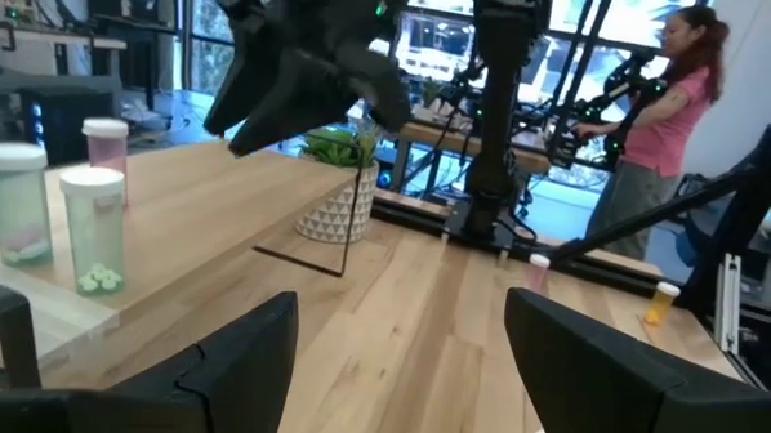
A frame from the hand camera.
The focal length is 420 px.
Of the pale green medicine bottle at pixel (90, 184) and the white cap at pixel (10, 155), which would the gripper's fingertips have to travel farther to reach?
white cap

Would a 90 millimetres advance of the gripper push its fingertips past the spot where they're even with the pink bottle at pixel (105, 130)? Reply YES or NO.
NO.

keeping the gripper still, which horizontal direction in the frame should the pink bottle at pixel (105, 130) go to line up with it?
right

